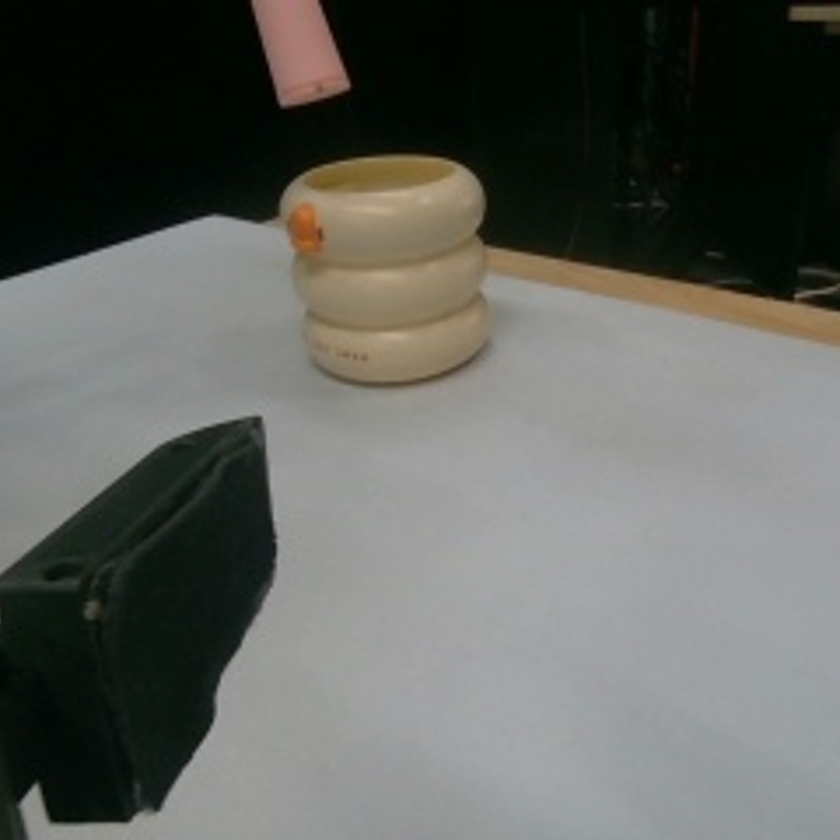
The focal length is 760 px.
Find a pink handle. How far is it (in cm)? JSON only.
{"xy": [306, 71], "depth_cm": 31.2}
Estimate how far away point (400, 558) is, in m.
0.28
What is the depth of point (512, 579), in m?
0.27
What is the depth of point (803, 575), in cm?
26.4
